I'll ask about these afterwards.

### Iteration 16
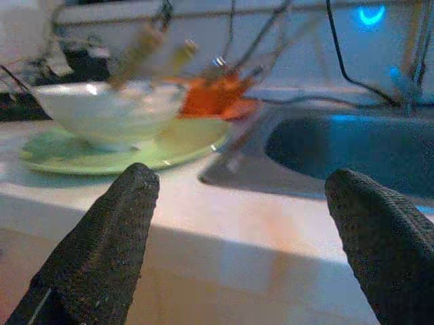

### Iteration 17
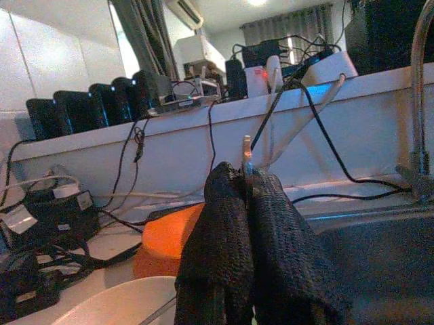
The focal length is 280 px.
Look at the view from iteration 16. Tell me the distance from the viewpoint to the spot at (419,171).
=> About 0.505 meters from the camera.

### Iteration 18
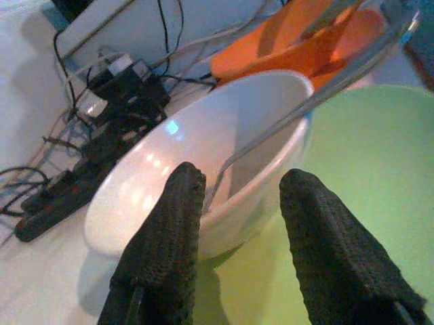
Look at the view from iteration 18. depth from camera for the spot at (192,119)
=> Looks like 0.233 meters.
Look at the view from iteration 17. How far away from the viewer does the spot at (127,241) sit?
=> Somewhere near 0.545 meters.
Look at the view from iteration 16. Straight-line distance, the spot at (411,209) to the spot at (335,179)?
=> roughly 0.029 meters
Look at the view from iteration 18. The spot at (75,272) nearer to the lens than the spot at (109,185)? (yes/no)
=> No.
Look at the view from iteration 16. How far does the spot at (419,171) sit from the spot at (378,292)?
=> That's roughly 0.552 meters.
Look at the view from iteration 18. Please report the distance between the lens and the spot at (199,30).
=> The camera is 0.517 meters from the spot at (199,30).
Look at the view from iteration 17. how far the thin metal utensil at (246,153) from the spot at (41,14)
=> Close to 1.057 meters.
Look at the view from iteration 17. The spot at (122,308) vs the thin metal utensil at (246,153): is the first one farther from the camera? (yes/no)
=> Yes.
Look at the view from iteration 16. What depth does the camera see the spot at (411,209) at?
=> About 0.068 meters from the camera.
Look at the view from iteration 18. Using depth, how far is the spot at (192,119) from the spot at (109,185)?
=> 0.086 meters
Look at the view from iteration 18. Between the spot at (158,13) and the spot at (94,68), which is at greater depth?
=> The spot at (94,68) is more distant.
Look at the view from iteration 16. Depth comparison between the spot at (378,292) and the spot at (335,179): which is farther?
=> That's the spot at (335,179).
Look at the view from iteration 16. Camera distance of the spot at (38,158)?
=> Close to 0.256 meters.
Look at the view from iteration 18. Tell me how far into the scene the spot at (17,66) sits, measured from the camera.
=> Roughly 0.578 meters.
